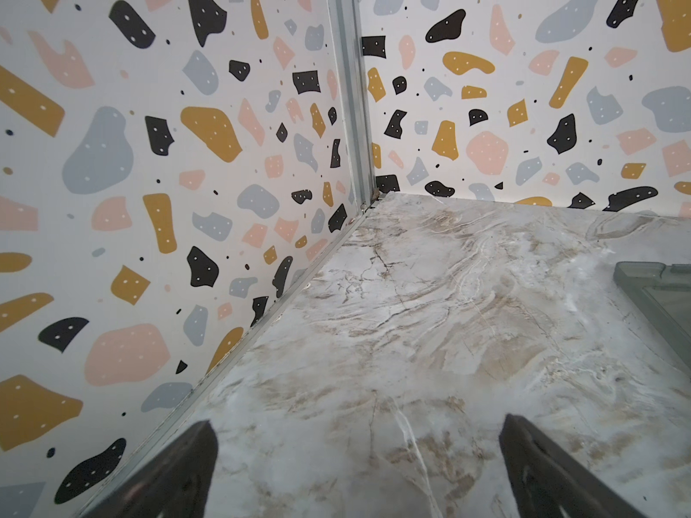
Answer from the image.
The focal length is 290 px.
(1) Say which is more distant from the camera: the surface at column 347, row 215 or the surface at column 35, row 433.
Solution: The surface at column 347, row 215
(2) I want to know how far the surface at column 278, row 197 is from the camera. A rough figure will do.
Solution: About 38 centimetres
(3) I need to know which of the surface at column 331, row 221 and the surface at column 447, row 271 is farther from the camera.
Solution: The surface at column 331, row 221
(4) Report the depth value at the surface at column 557, row 374. A rough figure will do.
Solution: About 20 centimetres
(5) i need the depth for the surface at column 621, row 236
A rough figure will do.
Solution: About 31 centimetres
(6) The surface at column 447, row 271 and the surface at column 35, row 433: distance? A rough figure will do.
Solution: About 37 centimetres
